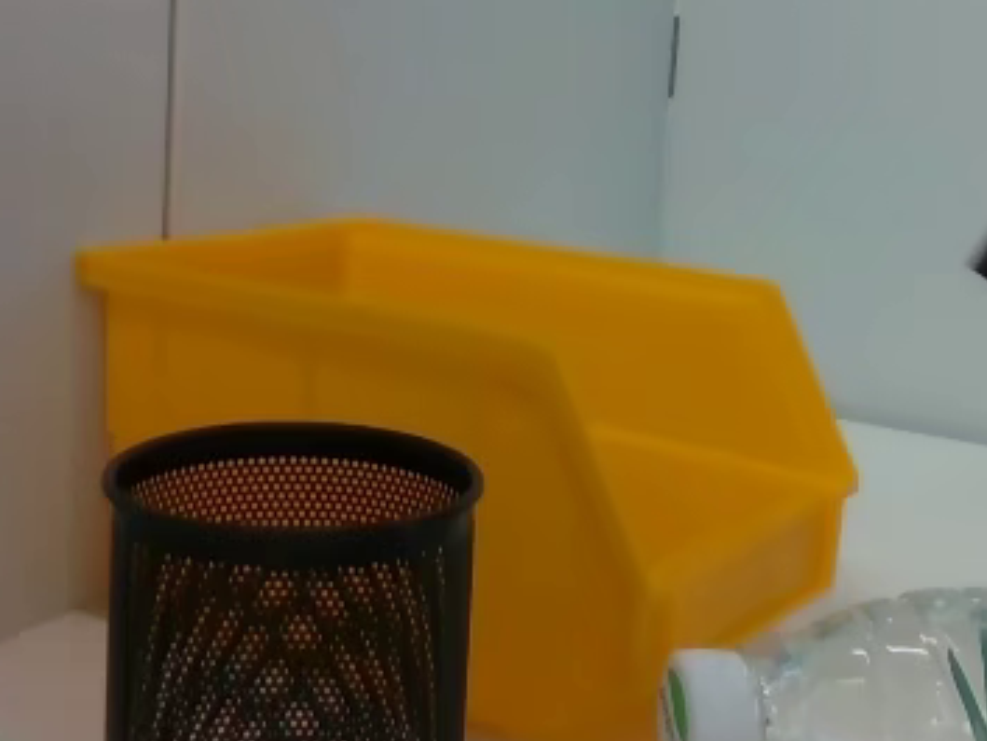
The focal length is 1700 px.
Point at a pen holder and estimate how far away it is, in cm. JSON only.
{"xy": [292, 680], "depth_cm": 34.6}
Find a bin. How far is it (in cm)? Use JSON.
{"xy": [504, 429], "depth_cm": 45.8}
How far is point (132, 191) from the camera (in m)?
0.562
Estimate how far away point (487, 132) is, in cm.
75.6
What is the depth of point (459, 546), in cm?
36.2
